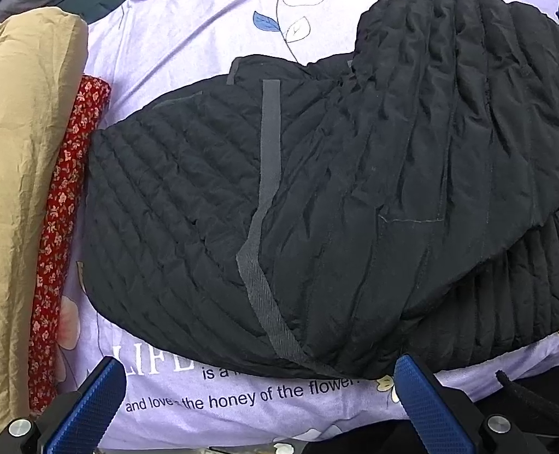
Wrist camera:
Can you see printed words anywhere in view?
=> Yes, near the bottom.
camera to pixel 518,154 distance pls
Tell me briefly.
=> Maybe 4.7 in.
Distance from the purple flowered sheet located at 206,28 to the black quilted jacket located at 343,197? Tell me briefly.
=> 15.2 in
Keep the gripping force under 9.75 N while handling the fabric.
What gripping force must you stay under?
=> 9.75 N
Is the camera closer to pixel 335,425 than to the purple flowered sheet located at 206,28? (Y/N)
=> Y
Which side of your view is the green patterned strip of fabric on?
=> It's on the left, but it's red, not green.
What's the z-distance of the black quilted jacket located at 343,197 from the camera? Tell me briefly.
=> Close to 6.1 in.
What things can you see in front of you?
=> A black quilted garment on a lilac printed sheet, with beige fabric and a patterned strip beside it.
